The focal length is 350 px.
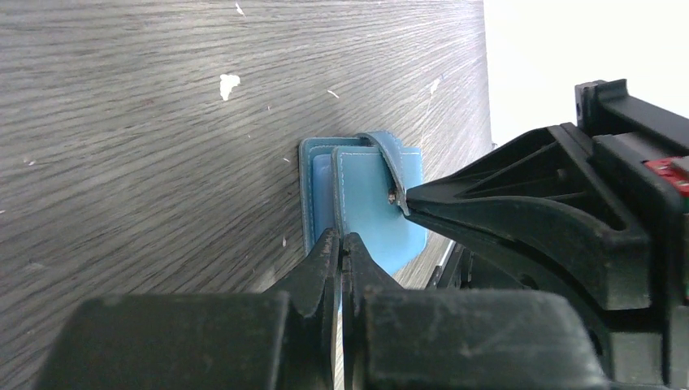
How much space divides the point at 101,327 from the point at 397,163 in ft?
0.507

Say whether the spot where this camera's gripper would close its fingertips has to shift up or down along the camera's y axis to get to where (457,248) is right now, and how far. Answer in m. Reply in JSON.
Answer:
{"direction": "down", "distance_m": 0.036}

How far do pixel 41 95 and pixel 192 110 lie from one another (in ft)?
0.121

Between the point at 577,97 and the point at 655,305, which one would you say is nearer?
the point at 655,305

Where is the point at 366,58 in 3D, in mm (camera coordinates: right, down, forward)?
(12, -79, 199)

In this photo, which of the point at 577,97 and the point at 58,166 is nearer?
the point at 58,166

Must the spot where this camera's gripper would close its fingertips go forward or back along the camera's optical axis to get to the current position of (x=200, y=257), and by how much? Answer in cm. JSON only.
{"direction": "back", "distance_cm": 4.1}

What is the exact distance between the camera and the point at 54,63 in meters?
0.076

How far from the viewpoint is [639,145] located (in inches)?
4.08

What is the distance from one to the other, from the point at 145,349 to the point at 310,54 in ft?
0.478

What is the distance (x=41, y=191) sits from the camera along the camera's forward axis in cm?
7.5

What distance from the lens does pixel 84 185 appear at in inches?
3.22

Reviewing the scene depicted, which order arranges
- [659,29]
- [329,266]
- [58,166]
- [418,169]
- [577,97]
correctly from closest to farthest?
[58,166], [329,266], [577,97], [418,169], [659,29]

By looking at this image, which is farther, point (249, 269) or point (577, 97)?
point (577, 97)

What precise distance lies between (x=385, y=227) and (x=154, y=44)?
12.1cm

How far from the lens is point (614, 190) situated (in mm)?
103

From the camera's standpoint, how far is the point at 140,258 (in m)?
0.093

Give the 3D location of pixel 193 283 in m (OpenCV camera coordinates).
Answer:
(-0.046, 0.026, 0.107)

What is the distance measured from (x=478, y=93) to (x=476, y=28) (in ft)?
0.273

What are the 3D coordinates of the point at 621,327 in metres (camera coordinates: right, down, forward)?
(0.075, 0.035, 0.094)

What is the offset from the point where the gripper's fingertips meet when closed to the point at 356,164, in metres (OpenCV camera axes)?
(0.008, -0.032, 0.002)

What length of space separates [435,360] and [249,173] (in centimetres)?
10.6

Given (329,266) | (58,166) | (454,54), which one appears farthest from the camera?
(454,54)

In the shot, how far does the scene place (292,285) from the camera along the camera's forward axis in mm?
88

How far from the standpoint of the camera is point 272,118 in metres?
0.135

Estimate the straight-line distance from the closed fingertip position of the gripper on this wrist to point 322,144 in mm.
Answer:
42

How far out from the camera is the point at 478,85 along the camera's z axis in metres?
0.477
